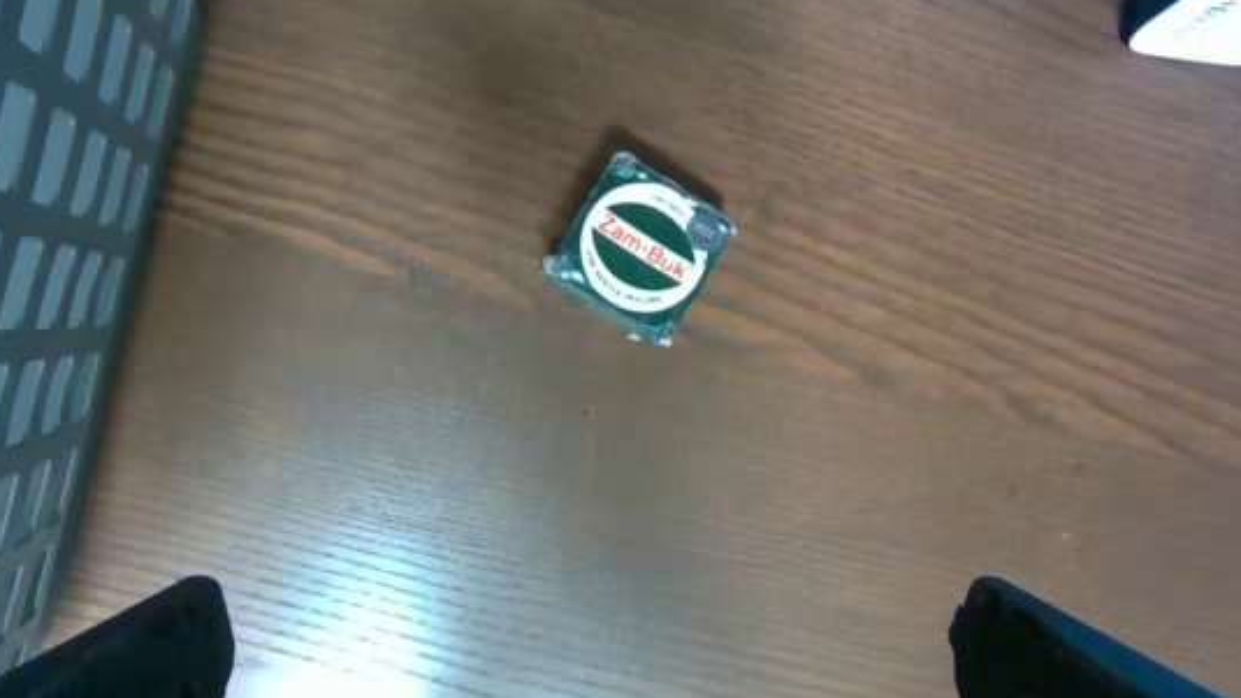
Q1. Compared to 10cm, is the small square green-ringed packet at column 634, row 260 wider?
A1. No

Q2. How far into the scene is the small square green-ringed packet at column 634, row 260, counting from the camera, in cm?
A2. 32.4cm

